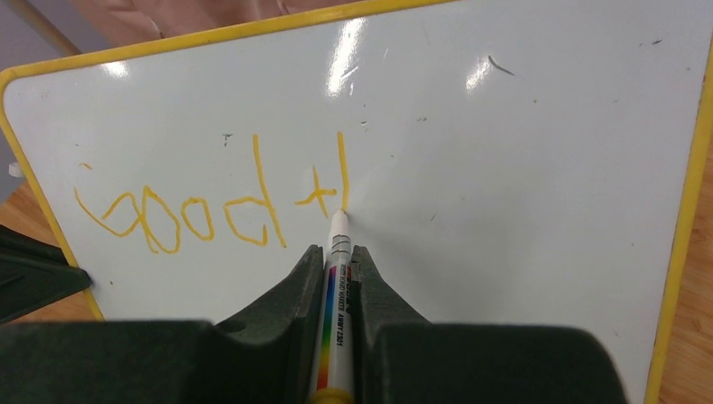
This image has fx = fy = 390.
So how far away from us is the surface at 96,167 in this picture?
Maybe 21.5 centimetres.
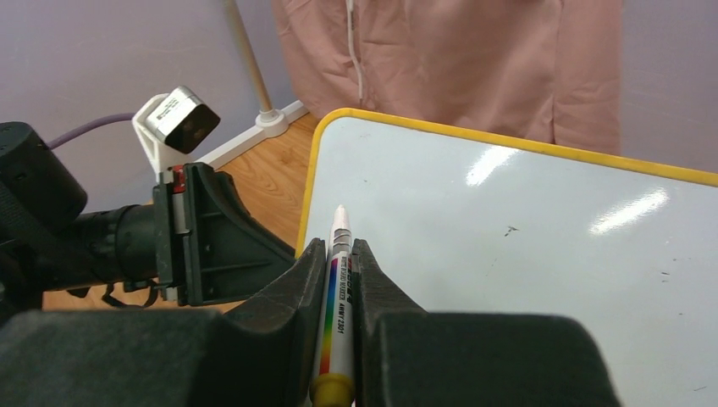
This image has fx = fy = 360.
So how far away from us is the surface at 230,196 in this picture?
Maybe 28.1 centimetres.
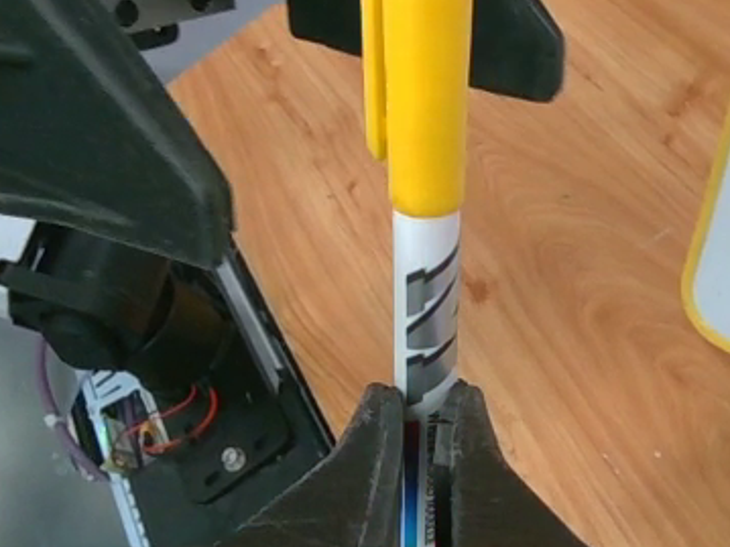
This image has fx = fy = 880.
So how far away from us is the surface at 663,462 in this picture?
Maybe 40.7 centimetres.
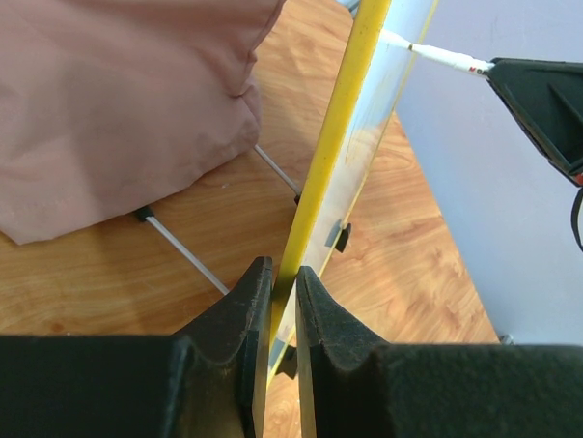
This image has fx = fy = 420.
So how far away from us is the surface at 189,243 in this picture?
Maybe 30.3 centimetres.
